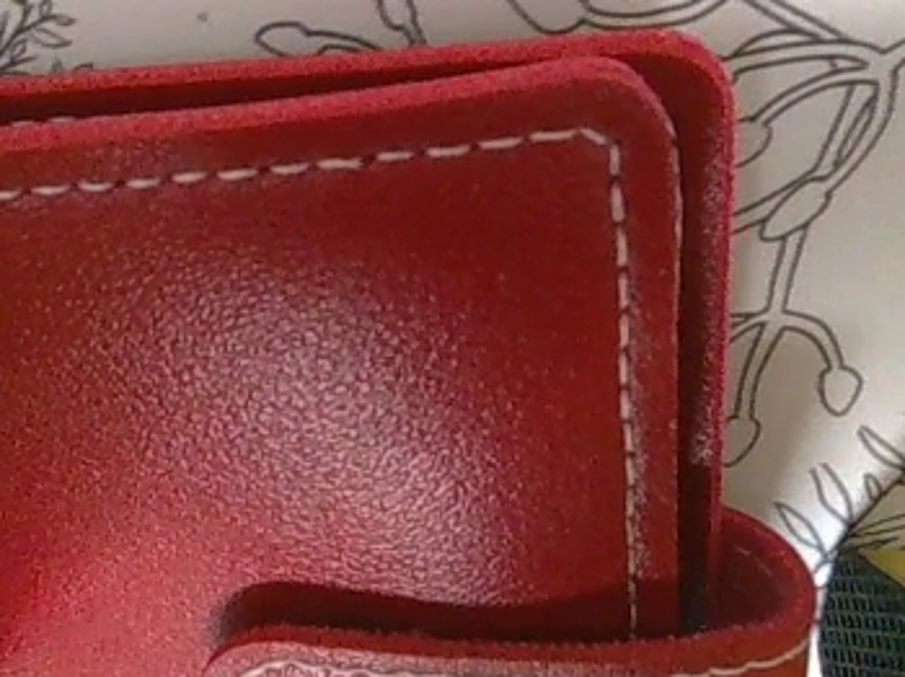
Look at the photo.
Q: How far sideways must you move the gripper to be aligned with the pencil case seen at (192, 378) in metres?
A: 0.014 meters left, roughly.
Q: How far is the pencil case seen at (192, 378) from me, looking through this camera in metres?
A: The pencil case seen at (192, 378) sits about 0.071 meters away.
